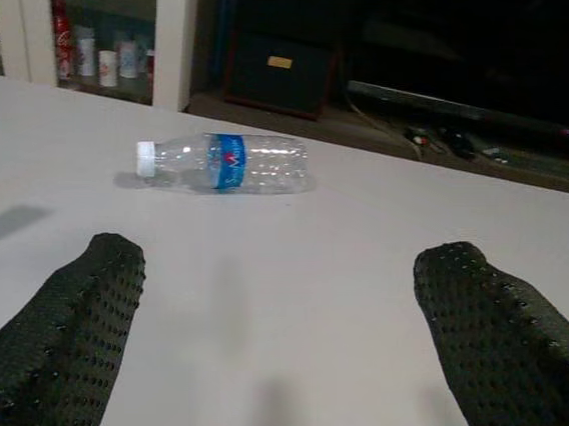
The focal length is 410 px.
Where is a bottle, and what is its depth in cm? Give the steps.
Location: (206, 162)
Endpoints: (137, 160), (306, 165)
Size in the image = √((306 − 137)² + (165 − 160)²) = 169 px
Physical size ≈ 15.7 cm
Distance from the camera = focal length × physical size ÷ size in the image = 410 × 15.7 ÷ 169 = 38.1 cm
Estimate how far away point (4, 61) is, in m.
0.951
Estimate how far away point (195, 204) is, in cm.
34.3
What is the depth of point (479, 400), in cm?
7.7
